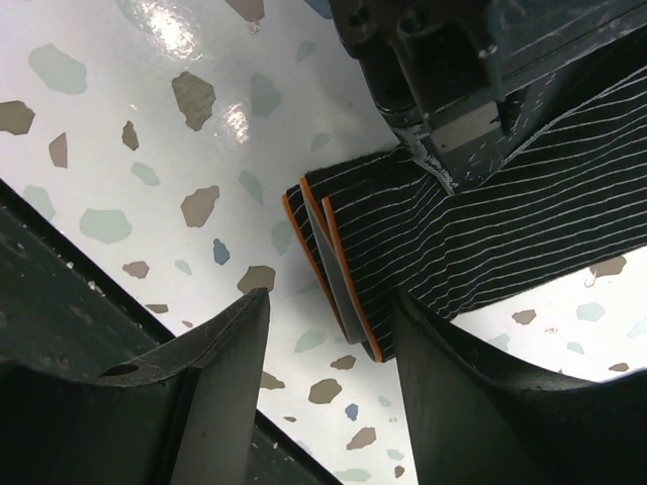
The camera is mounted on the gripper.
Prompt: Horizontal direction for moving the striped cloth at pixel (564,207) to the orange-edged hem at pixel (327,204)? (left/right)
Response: left

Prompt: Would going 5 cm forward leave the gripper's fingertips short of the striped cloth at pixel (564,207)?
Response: No.

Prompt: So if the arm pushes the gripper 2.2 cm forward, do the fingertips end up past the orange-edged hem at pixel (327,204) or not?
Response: Yes.

